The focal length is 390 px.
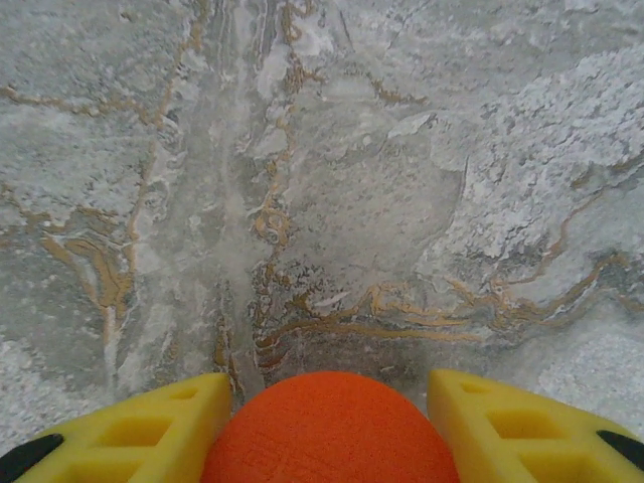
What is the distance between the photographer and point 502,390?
0.078m

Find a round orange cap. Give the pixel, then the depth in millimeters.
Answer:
[330,428], 79 millimeters

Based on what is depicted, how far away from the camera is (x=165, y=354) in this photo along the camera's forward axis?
11.2 centimetres

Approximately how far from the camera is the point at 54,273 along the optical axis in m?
0.111

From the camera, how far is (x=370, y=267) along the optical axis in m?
0.117

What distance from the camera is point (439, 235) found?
0.119m

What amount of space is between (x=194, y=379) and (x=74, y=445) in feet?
0.089

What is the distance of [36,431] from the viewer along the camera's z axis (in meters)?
0.108

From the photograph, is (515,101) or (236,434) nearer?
(236,434)

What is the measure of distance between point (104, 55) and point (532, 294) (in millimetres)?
148

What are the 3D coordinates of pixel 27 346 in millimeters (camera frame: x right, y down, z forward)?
(-83, 29, 109)

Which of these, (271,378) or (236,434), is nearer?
(236,434)

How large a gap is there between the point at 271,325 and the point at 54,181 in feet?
0.247

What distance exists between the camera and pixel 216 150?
117mm

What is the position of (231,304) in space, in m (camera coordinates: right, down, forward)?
(-0.027, 0.018, 0.114)

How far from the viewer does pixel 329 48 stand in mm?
121

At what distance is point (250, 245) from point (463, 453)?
2.96 inches
